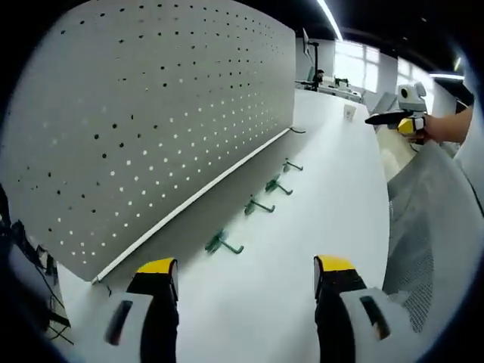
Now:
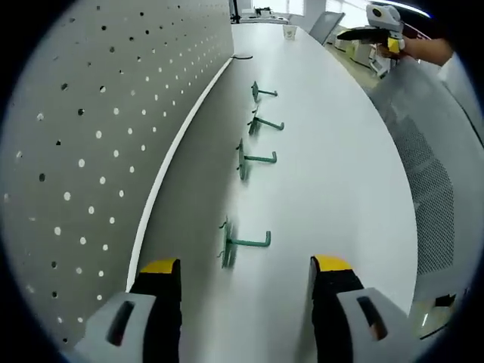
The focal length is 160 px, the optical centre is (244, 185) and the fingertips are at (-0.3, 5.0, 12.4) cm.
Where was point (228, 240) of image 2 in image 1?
[217, 238]
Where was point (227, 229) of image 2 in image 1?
[221, 234]
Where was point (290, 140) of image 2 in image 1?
[295, 202]
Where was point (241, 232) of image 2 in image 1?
[227, 240]
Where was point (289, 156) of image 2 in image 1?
[287, 211]
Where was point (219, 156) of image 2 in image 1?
[236, 198]
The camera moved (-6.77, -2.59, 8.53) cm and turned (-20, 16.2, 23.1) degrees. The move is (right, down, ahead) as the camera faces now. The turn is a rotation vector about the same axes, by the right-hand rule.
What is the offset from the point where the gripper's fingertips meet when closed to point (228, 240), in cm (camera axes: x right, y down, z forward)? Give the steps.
Same point in image 1: (217, 238)
Lens distortion: small
Without the rotation = (217, 238) rotated by (20, -16.2, -23.1) degrees = (184, 199)
Disparity in x = 184 - 228 = -44 px
Pixels from centre = 184 - 244 = -60 px
Depth = (focal length * move right - pixels from centre * move ahead) / disparity = (160 * (-6.77) - (-60) * 8.53) / (-44) = (-1083.2 - (-511.8)) / (-44) = -571.4 / (-44) = 13.0 cm
Right of the camera ~ -1.4 cm
Down from the camera ~ 4.7 cm
Offset = (right, down, depth) - fingertips = (-1.4, 4.7, 13.0) - (-0.3, 5.0, 12.4) = (-1.1, -0.3, 0.6) cm
Between the fingers? yes
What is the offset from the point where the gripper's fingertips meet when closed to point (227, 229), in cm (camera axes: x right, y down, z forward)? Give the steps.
Same point in image 1: (221, 234)
Lens distortion: small
Without the rotation = (221, 234) rotated by (20, -16.2, -23.1) degrees = (186, 193)
Disparity in x = 186 - 227 = -41 px
Pixels from centre = 186 - 244 = -58 px
Depth = (focal length * move right - pixels from centre * move ahead) / disparity = (160 * (-6.77) - (-58) * 8.53) / (-41) = (-1083.2 - (-494.74)) / (-41) = -588.46 / (-41) = 14.4 cm
Right of the camera ~ -1.6 cm
Down from the camera ~ 4.1 cm
Offset = (right, down, depth) - fingertips = (-1.6, 4.1, 14.4) - (-0.3, 5.0, 12.4) = (-1.3, -0.9, 2.0) cm
Between the fingers? no
